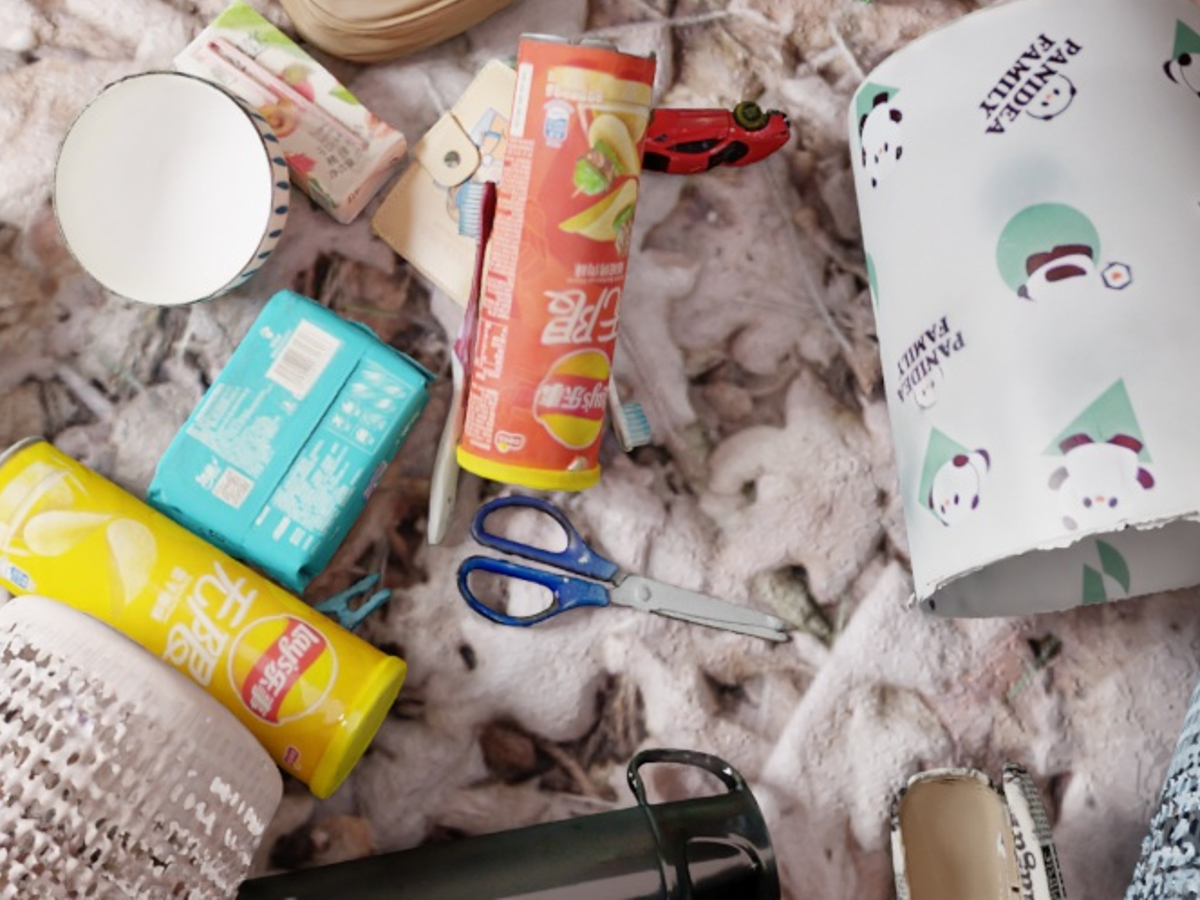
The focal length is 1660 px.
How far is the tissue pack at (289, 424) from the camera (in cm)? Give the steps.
Edges: (364, 325), (219, 547)
Real size across the line of sight ≈ 13.2 cm
Size in pixels = √((364 - 219)² + (547 - 325)²) = 265 px
Distance = focal length · real size / size in pixels = 1660 · 13.2 / 265 = 82.7 cm
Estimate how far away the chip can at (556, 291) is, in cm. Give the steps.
Edges: (585, 46), (524, 488)
Real size across the line of sight ≈ 21.8 cm
Size in pixels = √((585 - 524)² + (488 - 46)²) = 446 px
Distance = focal length · real size / size in pixels = 1660 · 21.8 / 446 = 81.1 cm
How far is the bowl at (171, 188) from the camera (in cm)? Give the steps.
Edges: (53, 188), (291, 188)
Real size across the line of sight ≈ 12.1 cm
Size in pixels = 291 - 53 = 238 px
Distance = focal length · real size / size in pixels = 1660 · 12.1 / 238 = 84.4 cm
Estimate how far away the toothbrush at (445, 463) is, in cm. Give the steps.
Edges: (480, 180), (429, 543)
Real size across the line of sight ≈ 18.5 cm
Size in pixels = √((480 - 429)² + (543 - 180)²) = 367 px
Distance = focal length · real size / size in pixels = 1660 · 18.5 / 367 = 83.7 cm
